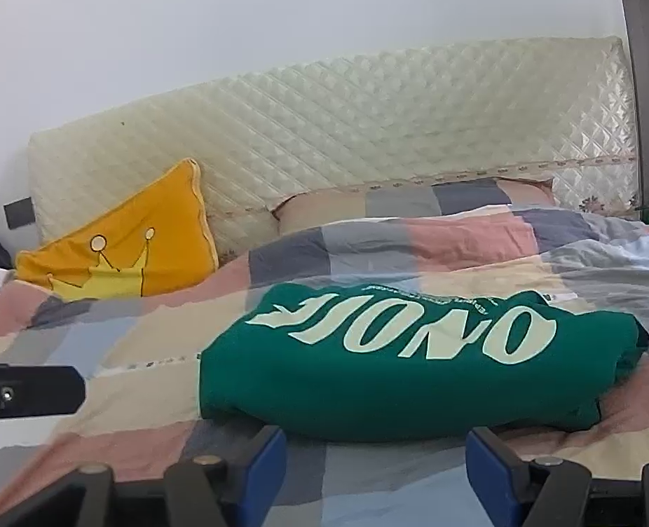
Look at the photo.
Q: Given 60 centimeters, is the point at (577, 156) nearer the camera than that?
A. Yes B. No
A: B. No
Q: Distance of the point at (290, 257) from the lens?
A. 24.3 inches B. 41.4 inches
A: B. 41.4 inches
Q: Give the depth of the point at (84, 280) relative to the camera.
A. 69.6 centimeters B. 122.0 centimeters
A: B. 122.0 centimeters
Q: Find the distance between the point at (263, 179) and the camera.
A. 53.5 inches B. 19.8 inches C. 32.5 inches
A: A. 53.5 inches
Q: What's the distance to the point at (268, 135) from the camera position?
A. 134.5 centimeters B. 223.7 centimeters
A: A. 134.5 centimeters
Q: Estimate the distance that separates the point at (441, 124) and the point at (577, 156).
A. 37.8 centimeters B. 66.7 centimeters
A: A. 37.8 centimeters
